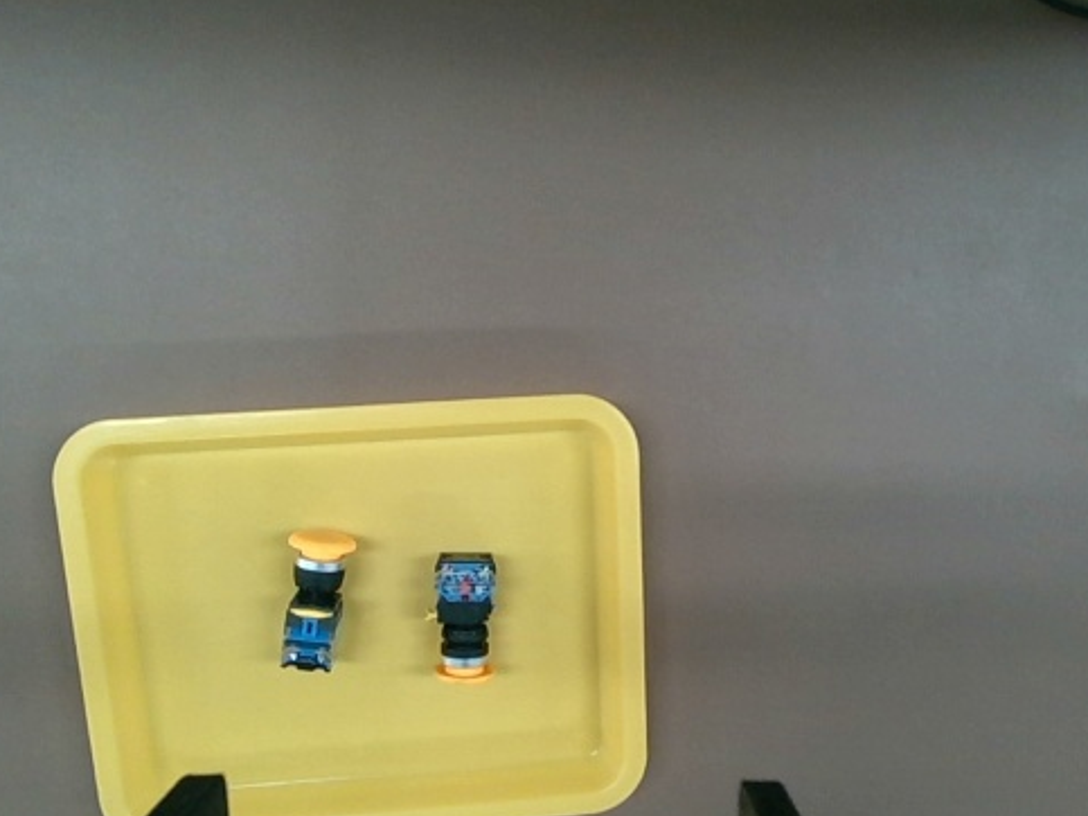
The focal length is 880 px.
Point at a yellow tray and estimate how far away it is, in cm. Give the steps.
Pixel: (181, 510)
Edges: (74, 637), (641, 606)
Apparent span = sqrt((641 - 74)^2 + (637 - 606)^2) = 568 px
Physical span ≈ 33.5 cm
Depth = focal length * physical span / apparent span = 880 * 33.5 / 568 = 51.9 cm
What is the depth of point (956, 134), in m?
0.54
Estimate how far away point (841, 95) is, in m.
0.53
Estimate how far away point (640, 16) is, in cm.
50.8
